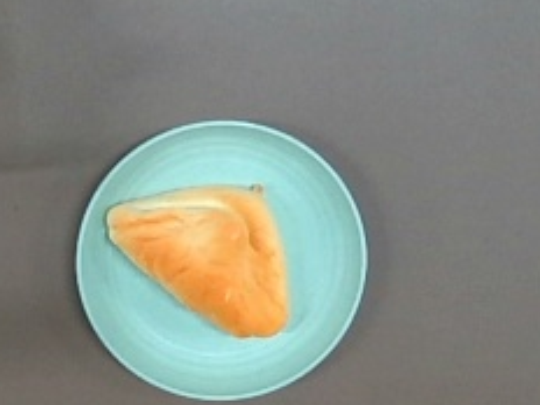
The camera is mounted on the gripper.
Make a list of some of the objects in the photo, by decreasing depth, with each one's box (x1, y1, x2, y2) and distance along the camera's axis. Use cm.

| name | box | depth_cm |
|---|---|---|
| light green plate | [77, 121, 368, 400] | 64.8 |
| bread slice | [107, 186, 289, 338] | 60.1 |

